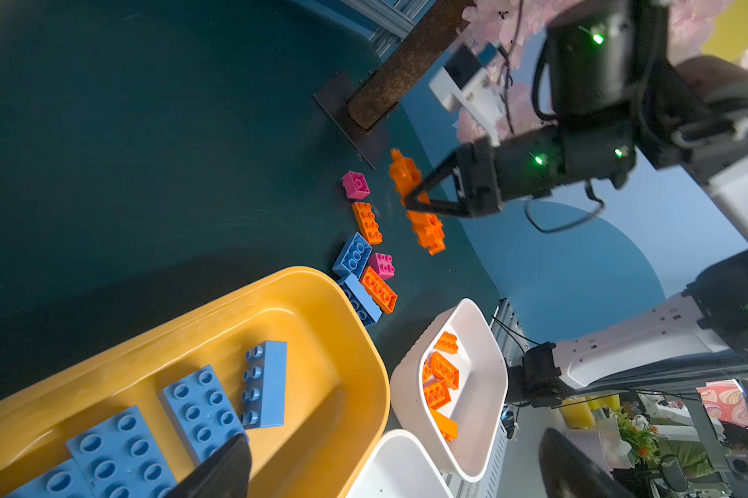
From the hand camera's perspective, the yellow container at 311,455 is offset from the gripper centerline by 168 mm down.
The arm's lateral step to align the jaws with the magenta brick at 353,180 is 55 mm left.
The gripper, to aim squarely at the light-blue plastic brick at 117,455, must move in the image down.
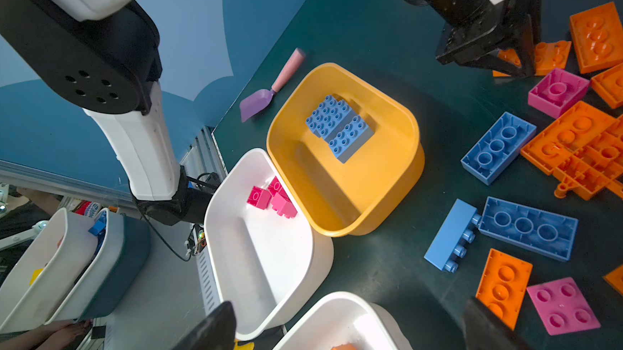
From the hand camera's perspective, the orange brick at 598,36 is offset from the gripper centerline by 95 mm up.
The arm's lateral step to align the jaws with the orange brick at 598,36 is 252 mm right.
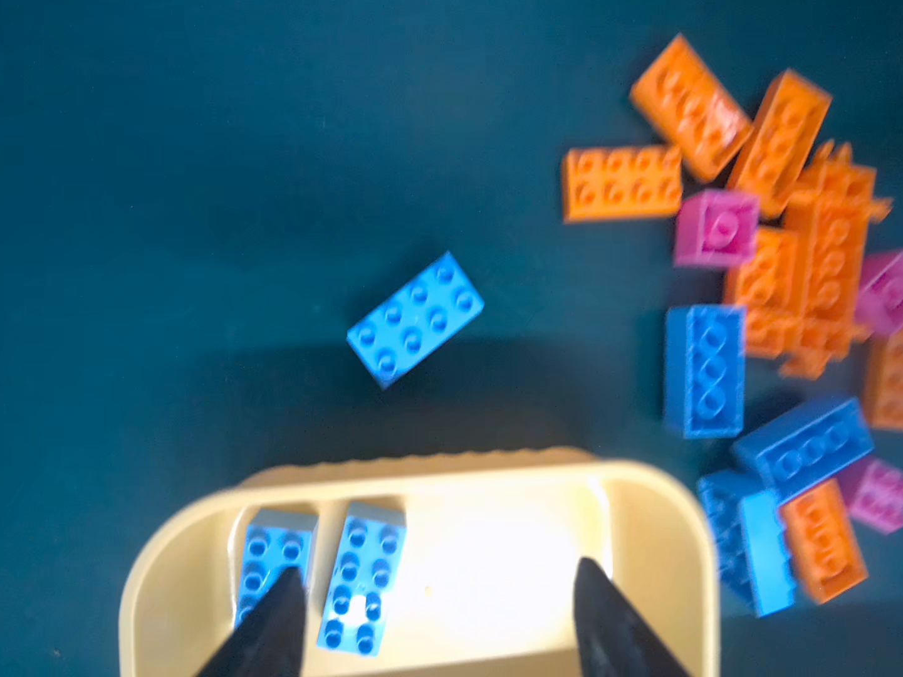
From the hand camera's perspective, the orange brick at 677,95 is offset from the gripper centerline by 94 mm up.
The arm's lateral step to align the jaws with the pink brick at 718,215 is 154 mm right.
